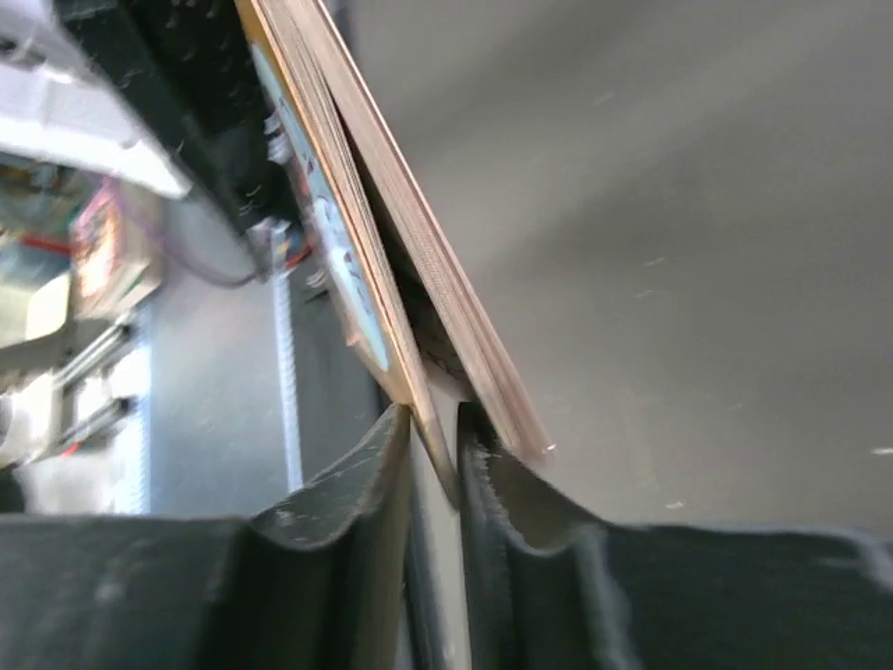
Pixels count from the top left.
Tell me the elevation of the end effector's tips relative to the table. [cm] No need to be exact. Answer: approx. 23 centimetres
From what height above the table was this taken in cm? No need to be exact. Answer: approx. 34 centimetres
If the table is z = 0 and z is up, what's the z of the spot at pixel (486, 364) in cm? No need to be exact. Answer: approx. 24 centimetres
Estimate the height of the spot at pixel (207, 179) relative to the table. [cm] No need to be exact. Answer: approx. 24 centimetres
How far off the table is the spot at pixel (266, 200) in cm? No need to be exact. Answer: approx. 7 centimetres
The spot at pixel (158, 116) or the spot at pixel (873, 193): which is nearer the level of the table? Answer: the spot at pixel (873, 193)
